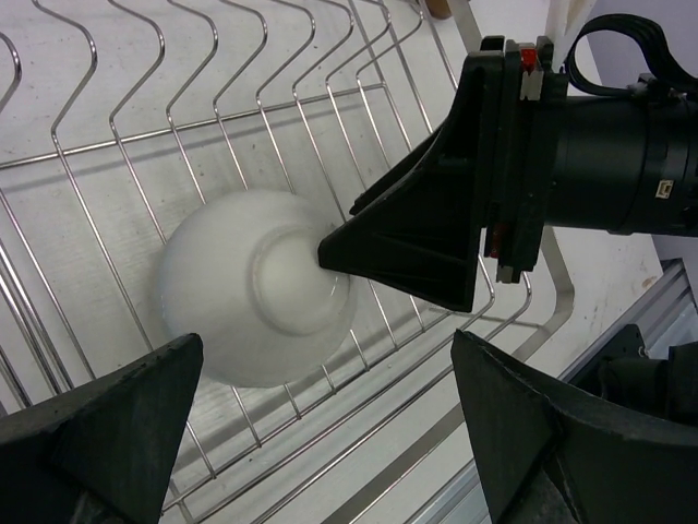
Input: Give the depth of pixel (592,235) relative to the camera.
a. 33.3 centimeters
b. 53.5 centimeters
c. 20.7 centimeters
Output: b
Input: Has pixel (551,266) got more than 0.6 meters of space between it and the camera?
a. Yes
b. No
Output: b
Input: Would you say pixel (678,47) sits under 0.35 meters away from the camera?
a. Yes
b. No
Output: b
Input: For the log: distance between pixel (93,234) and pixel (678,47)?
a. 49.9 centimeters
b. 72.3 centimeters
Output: b
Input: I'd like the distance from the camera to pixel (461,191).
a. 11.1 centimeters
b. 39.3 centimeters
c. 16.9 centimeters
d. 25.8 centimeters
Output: c
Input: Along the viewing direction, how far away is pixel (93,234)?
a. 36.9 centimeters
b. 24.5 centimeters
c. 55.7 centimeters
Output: b
